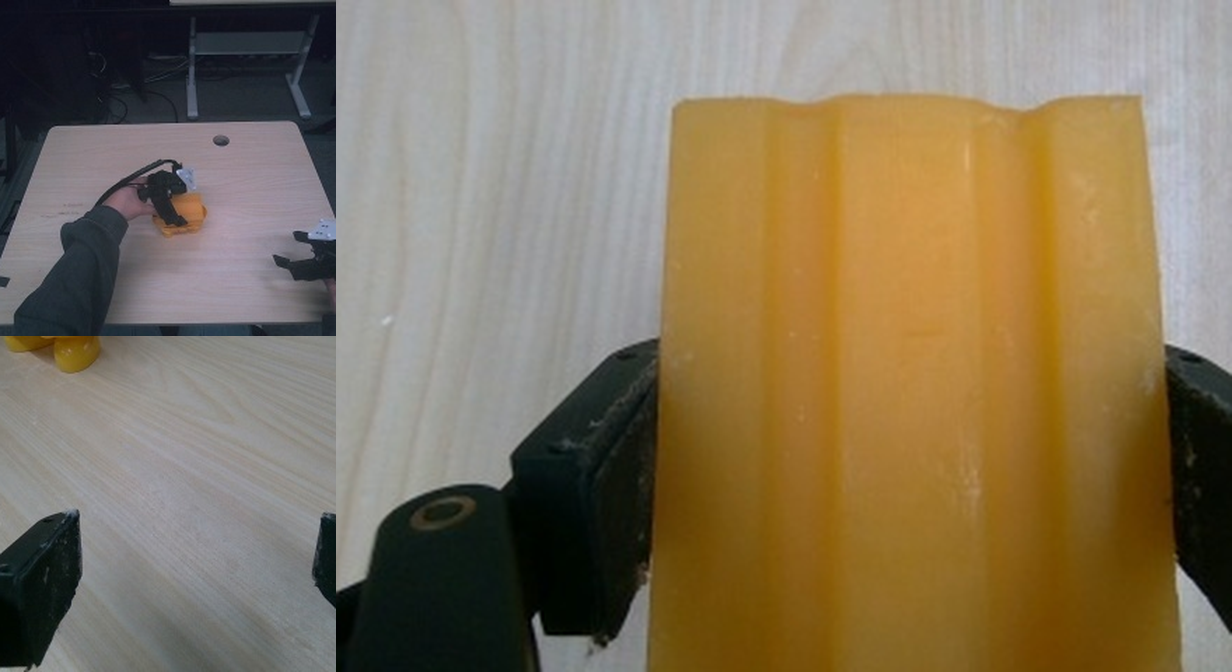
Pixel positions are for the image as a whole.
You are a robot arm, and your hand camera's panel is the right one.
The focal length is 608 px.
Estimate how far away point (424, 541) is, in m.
0.060
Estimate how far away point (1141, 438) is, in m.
0.079
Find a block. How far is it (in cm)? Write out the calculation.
Location: (910, 348)
Opposite edges: (658, 384), (1165, 384)
Size in the image = 1165 - 658 = 507 px
Real size ≈ 6.8 cm
Depth = focal length × real size / size in the image = 608 × 6.8 / 507 = 8.2 cm
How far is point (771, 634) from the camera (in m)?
0.076
